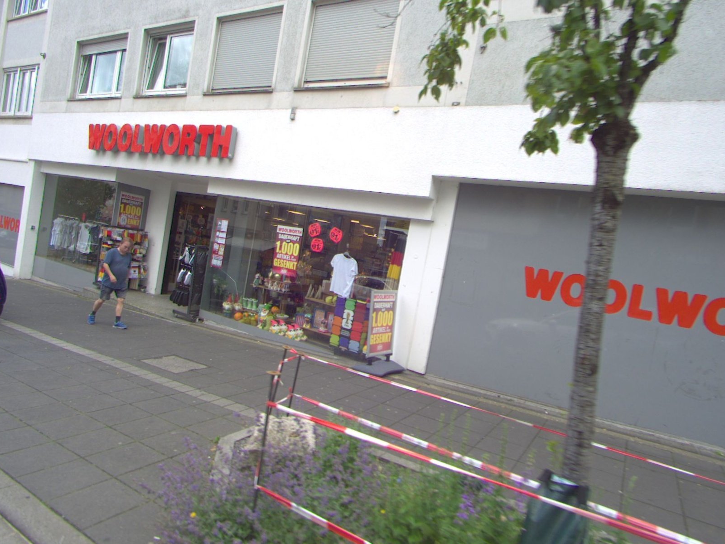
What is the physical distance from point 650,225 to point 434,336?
3.02 meters

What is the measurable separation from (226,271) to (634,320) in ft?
24.7

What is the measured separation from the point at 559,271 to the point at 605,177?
3959 millimetres

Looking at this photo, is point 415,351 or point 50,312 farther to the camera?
point 50,312

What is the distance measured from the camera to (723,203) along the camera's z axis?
16.0 ft

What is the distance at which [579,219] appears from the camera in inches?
221

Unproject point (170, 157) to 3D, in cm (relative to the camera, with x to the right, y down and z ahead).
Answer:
(-401, -229, 944)

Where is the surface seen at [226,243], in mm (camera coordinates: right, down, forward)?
(-2753, -551, 9121)

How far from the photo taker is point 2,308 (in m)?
7.26

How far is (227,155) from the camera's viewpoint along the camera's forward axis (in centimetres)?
832

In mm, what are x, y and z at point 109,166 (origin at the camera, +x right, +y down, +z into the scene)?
(-5928, -2377, 10604)

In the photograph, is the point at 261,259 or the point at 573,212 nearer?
the point at 573,212

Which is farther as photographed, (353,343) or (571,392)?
(353,343)

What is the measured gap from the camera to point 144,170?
9930 mm

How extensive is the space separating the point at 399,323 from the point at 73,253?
39.5 feet

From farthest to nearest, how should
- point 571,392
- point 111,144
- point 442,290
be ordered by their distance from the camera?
1. point 111,144
2. point 442,290
3. point 571,392

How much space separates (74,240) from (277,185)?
8.18 meters

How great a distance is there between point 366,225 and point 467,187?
9.59 m

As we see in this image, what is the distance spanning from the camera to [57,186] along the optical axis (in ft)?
43.6

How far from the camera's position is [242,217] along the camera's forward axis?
9500 mm

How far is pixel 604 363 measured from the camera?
204cm

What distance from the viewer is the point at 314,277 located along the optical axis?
11672mm

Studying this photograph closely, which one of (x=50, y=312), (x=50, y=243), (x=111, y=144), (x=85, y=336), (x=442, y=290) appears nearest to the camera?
(x=442, y=290)
